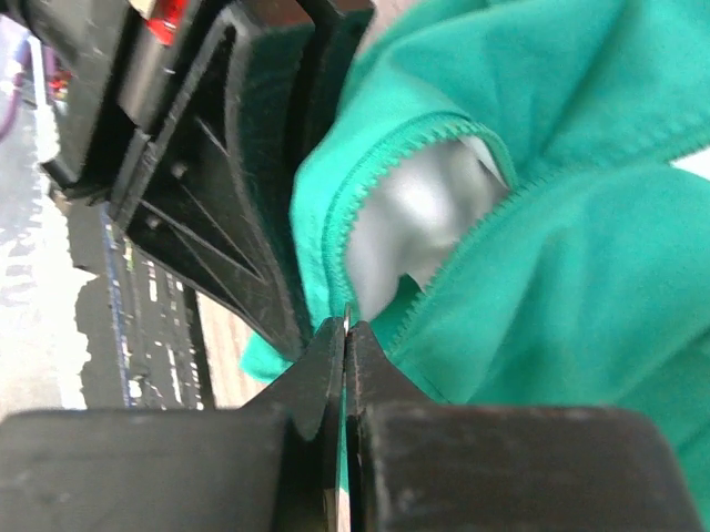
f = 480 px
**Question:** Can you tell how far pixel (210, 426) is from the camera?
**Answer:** Looks like 33 millimeters.

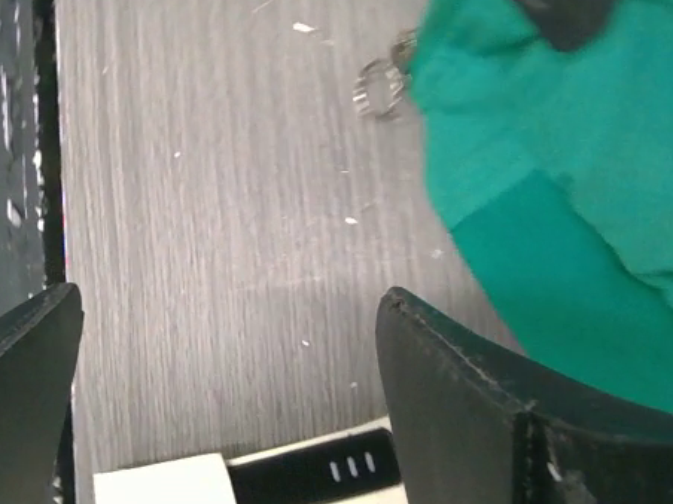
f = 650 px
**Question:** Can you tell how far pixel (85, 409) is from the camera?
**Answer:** Looks like 267 millimeters.

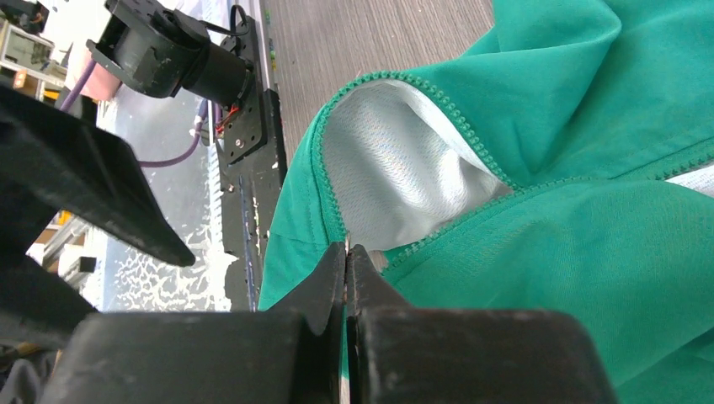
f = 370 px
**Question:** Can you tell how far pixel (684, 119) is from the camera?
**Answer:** Looks like 153 millimeters.

